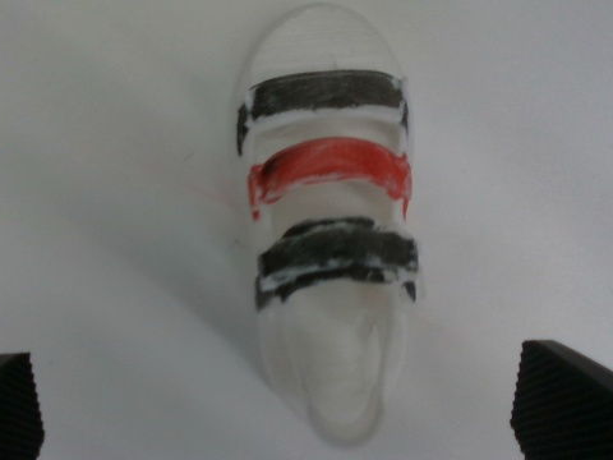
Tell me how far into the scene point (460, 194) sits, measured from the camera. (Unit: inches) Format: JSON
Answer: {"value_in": 7.8}
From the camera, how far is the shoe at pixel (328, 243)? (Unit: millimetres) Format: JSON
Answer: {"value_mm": 144}
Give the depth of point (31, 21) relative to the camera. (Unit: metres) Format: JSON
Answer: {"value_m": 0.182}
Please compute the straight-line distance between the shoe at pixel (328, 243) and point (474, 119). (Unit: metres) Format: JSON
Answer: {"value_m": 0.081}
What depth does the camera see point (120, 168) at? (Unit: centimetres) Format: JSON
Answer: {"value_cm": 18.9}
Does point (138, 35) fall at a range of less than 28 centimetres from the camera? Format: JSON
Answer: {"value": true}
